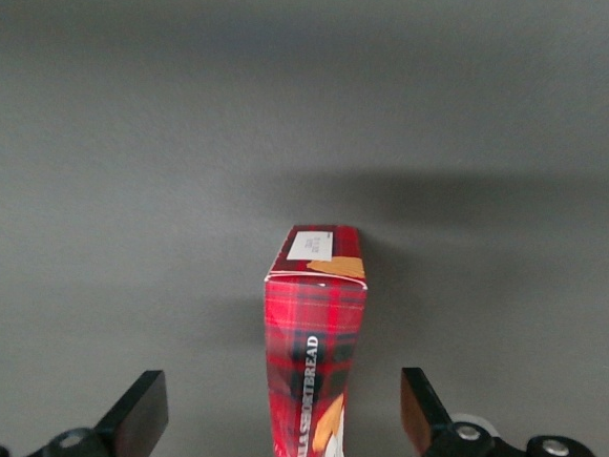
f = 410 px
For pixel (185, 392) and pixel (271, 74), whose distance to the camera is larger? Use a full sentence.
Of pixel (185, 392) and pixel (271, 74), the camera is farther from pixel (185, 392).
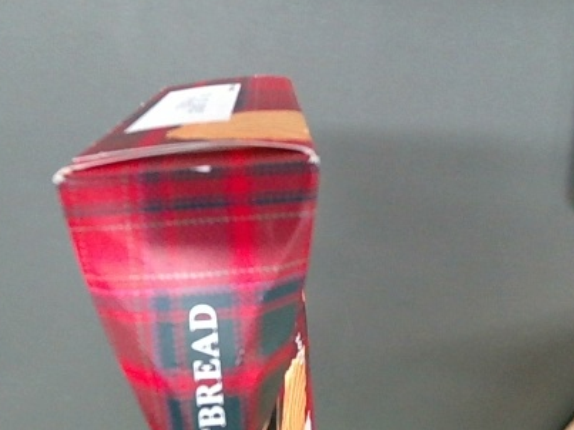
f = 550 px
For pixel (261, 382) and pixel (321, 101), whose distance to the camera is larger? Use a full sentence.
Of pixel (261, 382) and pixel (321, 101), the camera is farther from pixel (321, 101).
